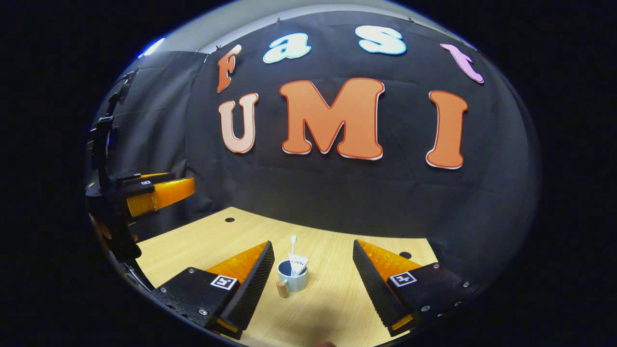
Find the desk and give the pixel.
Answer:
(337,308)

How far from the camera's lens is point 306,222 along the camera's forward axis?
2.302 feet

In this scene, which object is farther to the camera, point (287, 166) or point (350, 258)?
point (287, 166)

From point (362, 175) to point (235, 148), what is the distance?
61.1 centimetres

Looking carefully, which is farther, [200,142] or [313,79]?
[200,142]

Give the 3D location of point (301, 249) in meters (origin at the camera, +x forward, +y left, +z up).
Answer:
(0.537, 0.031, -0.315)

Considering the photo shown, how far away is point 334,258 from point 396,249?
0.861ft

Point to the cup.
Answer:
(292, 278)

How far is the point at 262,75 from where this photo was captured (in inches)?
21.25

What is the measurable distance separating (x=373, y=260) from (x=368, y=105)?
52.5 cm

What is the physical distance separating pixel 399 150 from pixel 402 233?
1.340 ft

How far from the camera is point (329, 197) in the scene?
62.6 cm

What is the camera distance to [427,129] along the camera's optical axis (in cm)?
41.3

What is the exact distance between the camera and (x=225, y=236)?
1.835 ft

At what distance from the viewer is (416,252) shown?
17.49 inches

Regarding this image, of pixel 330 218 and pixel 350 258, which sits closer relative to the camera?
pixel 350 258

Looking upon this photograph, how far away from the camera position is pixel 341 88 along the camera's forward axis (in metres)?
0.460

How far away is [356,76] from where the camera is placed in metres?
0.426

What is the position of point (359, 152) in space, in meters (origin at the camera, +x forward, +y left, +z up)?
(0.520, -0.178, 0.102)
